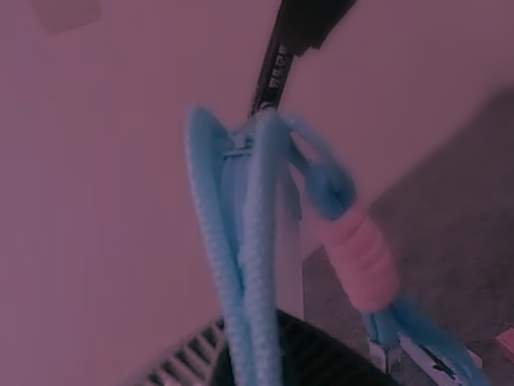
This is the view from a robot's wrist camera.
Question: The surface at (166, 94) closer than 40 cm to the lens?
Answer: No

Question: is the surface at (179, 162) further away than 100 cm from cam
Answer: No

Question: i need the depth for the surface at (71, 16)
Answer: 52.6 cm

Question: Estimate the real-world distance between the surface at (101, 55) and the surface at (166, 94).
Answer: 6.7 cm

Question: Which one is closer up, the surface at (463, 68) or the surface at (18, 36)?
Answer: The surface at (18, 36)

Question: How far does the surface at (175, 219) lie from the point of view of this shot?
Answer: 58.7 cm

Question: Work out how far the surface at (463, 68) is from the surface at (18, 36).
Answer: 53.4 cm

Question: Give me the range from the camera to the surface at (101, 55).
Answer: 54.0 cm

